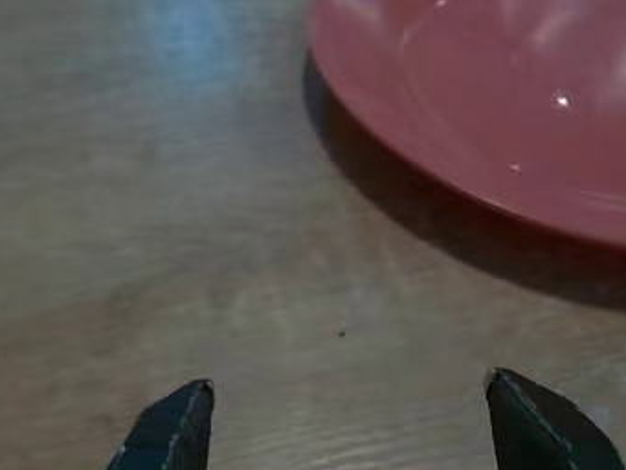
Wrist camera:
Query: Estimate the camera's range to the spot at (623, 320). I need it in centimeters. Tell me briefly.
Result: 18.6 centimeters, roughly.
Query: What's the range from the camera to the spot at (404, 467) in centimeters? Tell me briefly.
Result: That's 15.3 centimeters.
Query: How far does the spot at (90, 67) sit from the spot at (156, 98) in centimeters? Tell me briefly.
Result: Just about 3.2 centimeters.
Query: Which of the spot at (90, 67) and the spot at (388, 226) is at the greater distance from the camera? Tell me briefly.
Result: Farther: the spot at (90, 67)
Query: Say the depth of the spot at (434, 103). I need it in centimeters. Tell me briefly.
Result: Estimated at 23.6 centimeters.
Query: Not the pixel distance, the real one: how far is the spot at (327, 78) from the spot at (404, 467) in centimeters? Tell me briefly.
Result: Roughly 12.7 centimeters in a straight line.
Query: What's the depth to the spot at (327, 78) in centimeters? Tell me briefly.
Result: I'd say 23.5 centimeters.
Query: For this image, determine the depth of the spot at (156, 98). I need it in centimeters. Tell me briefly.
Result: The camera is 25.4 centimeters from the spot at (156, 98).
